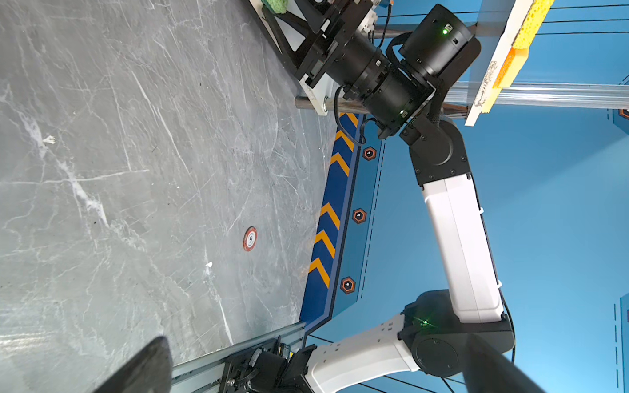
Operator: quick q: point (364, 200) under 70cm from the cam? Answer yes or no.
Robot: no
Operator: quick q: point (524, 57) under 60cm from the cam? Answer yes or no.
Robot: yes
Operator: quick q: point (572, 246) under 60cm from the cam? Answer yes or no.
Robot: no
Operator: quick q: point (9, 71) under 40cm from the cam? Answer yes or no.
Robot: yes
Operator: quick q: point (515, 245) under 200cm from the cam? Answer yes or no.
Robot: yes
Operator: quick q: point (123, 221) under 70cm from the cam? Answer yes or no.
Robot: yes
